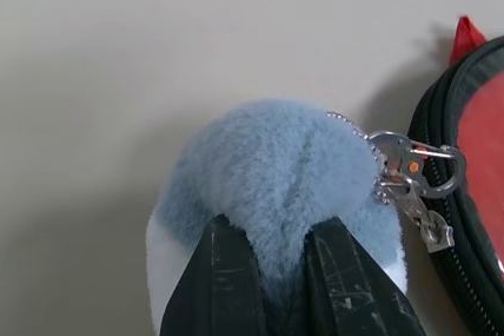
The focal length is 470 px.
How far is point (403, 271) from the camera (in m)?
0.099
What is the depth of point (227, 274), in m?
0.070
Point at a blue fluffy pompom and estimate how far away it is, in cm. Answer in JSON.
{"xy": [273, 178], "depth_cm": 8.4}
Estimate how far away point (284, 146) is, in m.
0.088
